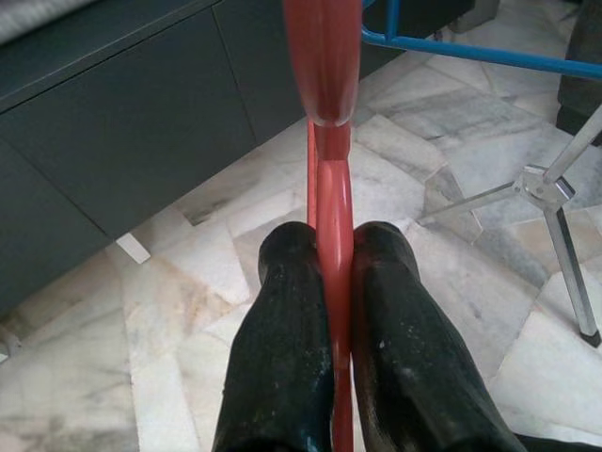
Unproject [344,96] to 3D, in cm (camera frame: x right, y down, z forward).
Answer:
(0.8, -2.5, 7.3)

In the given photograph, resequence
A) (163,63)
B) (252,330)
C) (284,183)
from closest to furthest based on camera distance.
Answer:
(252,330), (163,63), (284,183)

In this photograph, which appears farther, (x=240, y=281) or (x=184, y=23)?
(x=240, y=281)

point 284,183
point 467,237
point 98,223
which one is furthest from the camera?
point 284,183

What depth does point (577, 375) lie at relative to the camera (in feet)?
2.282

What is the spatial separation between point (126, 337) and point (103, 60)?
60.0 cm

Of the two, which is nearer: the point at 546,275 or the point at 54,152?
the point at 54,152

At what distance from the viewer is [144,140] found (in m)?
0.667

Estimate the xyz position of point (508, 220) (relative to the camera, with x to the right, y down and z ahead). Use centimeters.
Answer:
(49.2, -1.6, 88.9)

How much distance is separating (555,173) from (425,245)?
1.187 ft

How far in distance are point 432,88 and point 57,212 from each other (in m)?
1.064

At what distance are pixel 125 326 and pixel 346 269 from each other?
92.5cm

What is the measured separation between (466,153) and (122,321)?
3.188ft

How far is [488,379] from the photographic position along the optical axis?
0.714m

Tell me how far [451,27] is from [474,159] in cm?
61.3

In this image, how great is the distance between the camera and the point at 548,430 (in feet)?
2.153

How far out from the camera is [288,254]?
0.268 feet

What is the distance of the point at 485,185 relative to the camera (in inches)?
37.49

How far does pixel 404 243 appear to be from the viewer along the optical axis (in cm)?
8.7

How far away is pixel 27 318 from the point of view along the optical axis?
3.037 ft

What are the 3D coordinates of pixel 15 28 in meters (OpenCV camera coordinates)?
(-0.440, -0.306, 0.580)

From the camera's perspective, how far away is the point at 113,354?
0.847 meters

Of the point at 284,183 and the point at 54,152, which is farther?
the point at 284,183
